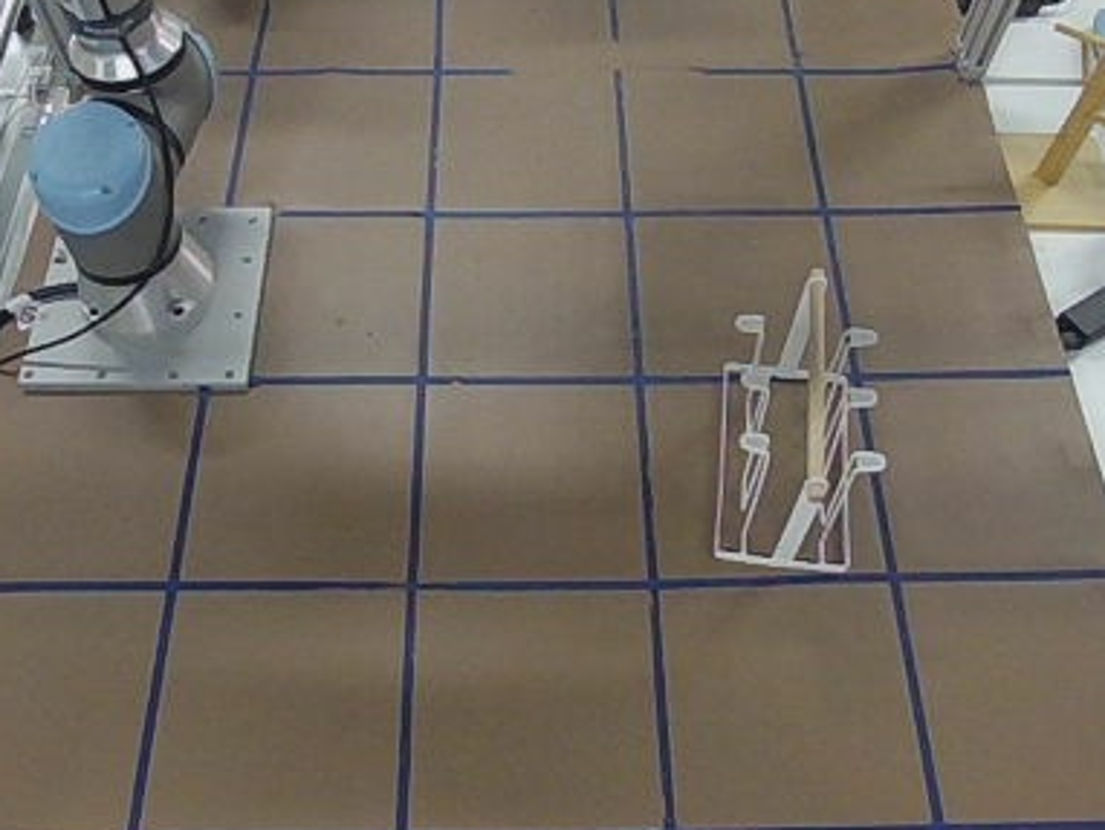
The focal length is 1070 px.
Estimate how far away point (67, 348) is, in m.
1.182
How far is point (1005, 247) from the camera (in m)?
1.264
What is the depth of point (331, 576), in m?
1.066
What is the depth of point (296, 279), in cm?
125.3
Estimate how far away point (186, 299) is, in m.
1.174
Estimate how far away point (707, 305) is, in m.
1.228
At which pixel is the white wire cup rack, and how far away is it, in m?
(785, 438), 1.138 m
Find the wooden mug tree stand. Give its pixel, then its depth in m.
(1068, 180), 1.402 m
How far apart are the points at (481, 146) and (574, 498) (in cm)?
51.0
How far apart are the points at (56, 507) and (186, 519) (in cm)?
13.7
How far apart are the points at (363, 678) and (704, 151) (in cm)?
77.6
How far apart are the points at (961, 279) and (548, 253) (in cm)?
48.3
